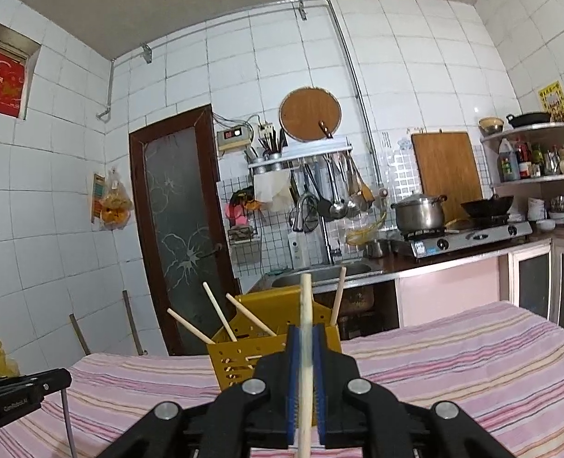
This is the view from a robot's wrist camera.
Comparing pixel (409, 316) with pixel (411, 257), the nearer to the camera is pixel (409, 316).
The camera sees pixel (226, 54) at a depth of 171 cm.
Judging by eye, pixel (509, 429) is 16 cm from the camera.
Between pixel (174, 245) and pixel (449, 236), the greater distance from the camera belongs to pixel (174, 245).
The range from the camera to pixel (409, 48) is 158 cm.
Measured in 3D, the distance from pixel (409, 316) to pixel (174, 245) is 146 cm.
The Euclidean distance from pixel (411, 257) to pixel (409, 48) measures 151 cm.
The direct distance between pixel (226, 54) and pixel (449, 236) works out to 181 cm.
